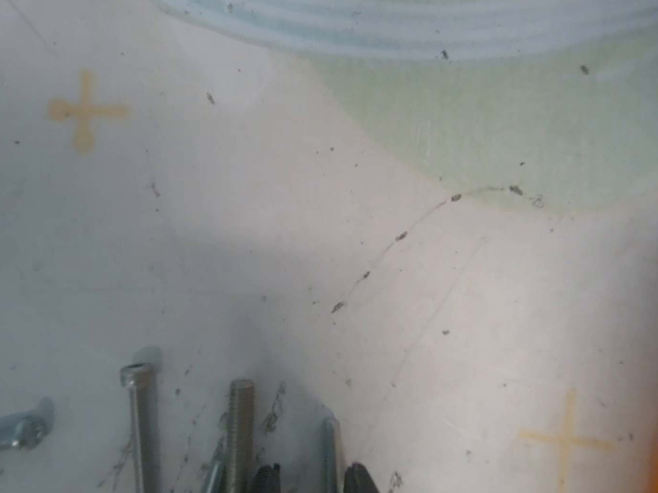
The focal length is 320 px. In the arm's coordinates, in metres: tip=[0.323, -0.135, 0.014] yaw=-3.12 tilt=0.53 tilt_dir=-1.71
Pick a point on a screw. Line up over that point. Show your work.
Screw: pixel (138, 376)
Spot straight below the gripper: (309, 461)
Offset right in the picture ~ -0.050 m
Offset up in the picture ~ 0.027 m
Picture right, in the arm's axes = (cos(yaw), sin(yaw)) = (cos(-3.12), sin(-3.12)) = (-1.000, -0.022)
Picture up, in the arm's axes = (-sin(yaw), cos(yaw)) = (0.022, -1.000)
Move = offset right * picture right + offset up * picture up = -0.050 * (-1.000, -0.022) + 0.027 * (0.022, -1.000) = (0.051, -0.026) m
New position = tip + move = (0.323, -0.135) + (0.051, -0.026) = (0.374, -0.161) m
Length of the move = sqrt(0.051**2 + (-0.026)**2) = 0.057 m
Already lined up (within 0.02 m)? 0.057 >= 0.02, so no
